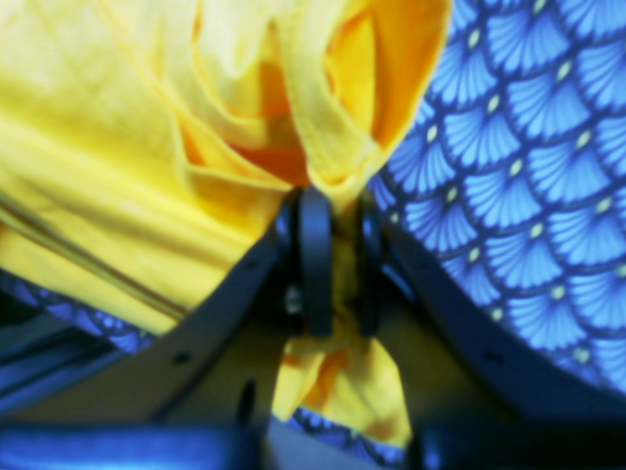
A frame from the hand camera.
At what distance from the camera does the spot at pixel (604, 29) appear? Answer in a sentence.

Its depth is about 5.2 in.

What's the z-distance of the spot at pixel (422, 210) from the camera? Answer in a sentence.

The camera is 6.1 in from the spot at pixel (422, 210).

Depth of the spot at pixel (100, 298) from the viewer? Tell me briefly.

6.8 in from the camera.

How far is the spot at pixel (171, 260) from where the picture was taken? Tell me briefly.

6.0 in from the camera.

